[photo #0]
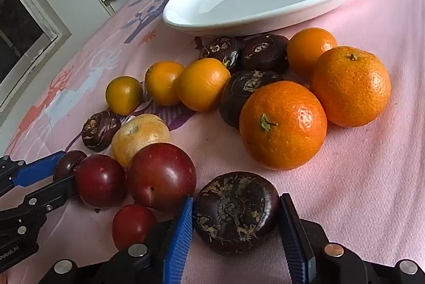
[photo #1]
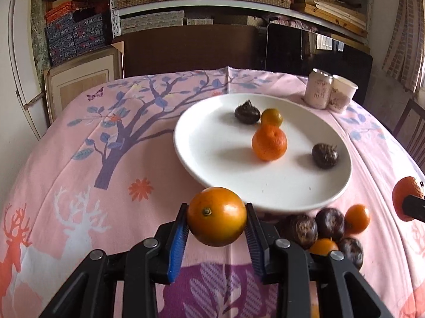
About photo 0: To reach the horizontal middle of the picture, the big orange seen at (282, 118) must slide left.
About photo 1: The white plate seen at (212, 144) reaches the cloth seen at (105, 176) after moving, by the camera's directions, 146 millimeters left, 45 millimeters down and 42 millimeters back.
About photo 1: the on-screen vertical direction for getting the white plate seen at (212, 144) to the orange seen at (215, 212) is down
